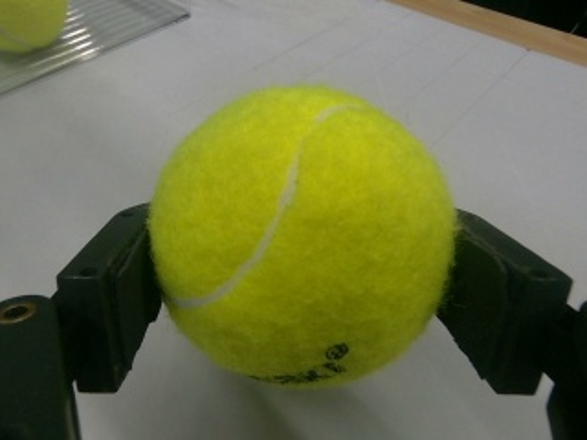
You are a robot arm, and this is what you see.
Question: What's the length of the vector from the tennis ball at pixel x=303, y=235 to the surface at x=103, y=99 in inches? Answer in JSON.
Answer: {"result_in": 8.4}

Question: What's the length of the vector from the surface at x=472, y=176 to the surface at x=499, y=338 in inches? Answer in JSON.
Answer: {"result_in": 5.7}

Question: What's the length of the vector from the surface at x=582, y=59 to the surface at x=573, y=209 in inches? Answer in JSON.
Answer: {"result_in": 6.6}

